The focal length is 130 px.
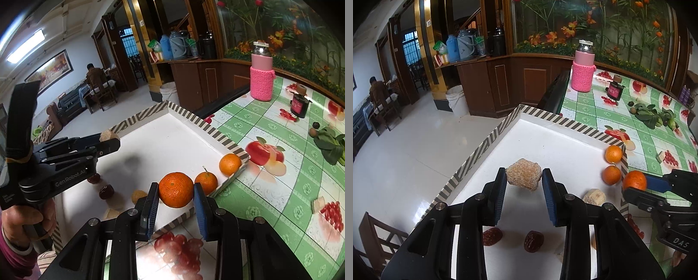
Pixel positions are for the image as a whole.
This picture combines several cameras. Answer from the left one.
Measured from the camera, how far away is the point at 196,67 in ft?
3.71

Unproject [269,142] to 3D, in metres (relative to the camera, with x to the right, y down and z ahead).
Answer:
(0.191, -0.021, 0.217)

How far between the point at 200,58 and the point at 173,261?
5.063 feet

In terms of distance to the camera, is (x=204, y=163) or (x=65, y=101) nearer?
(x=204, y=163)

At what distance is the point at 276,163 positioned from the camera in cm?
18.2

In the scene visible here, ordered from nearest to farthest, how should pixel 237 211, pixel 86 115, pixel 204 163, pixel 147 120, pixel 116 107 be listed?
pixel 237 211, pixel 204 163, pixel 147 120, pixel 116 107, pixel 86 115

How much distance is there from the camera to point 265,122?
258mm

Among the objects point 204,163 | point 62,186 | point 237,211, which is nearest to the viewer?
point 62,186

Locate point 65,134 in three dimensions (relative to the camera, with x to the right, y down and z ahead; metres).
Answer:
(-2.743, -0.474, 2.545)

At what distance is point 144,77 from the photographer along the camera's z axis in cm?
358.3

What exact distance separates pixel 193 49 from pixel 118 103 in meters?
2.24

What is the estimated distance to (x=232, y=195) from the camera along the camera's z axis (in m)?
0.17

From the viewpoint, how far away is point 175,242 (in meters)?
0.14

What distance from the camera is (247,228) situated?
63mm

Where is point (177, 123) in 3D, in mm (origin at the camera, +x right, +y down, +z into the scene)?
(9, -65, 286)

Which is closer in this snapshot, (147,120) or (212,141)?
(212,141)

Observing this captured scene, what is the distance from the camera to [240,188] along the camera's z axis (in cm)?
17.5

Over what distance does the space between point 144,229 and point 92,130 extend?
2.63 metres

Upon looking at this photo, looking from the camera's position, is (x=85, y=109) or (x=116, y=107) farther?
(x=85, y=109)

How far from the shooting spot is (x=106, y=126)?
209.5 cm

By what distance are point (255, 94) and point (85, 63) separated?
5.05 m

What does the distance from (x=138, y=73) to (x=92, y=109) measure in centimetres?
183.5

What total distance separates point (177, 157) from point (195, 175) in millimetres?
48
